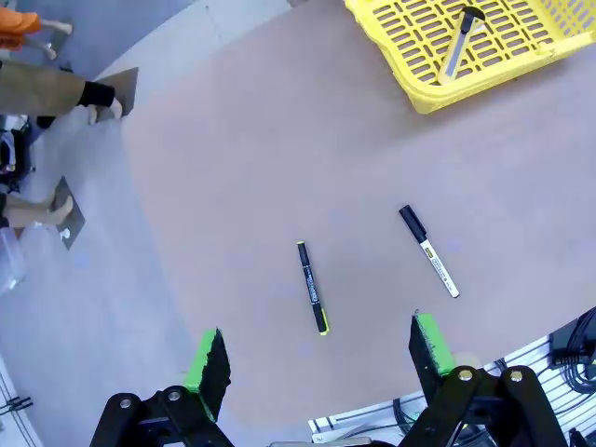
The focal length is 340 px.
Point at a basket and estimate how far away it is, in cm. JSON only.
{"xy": [526, 34], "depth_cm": 35.0}
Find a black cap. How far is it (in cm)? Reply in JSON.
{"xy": [414, 225], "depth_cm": 40.9}
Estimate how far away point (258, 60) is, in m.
0.46
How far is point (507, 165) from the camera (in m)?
0.38
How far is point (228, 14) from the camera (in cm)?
143.5
